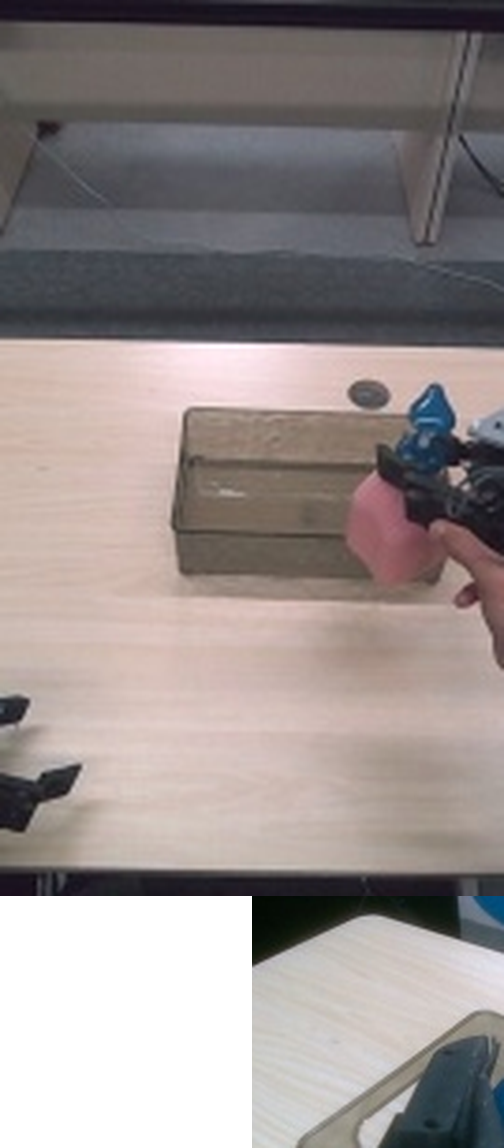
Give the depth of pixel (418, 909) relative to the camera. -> 61.5 in
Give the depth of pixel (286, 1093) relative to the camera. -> 18.5 in
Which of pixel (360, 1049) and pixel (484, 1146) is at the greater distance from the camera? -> Pixel (360, 1049)
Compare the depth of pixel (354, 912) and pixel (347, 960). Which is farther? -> Pixel (354, 912)
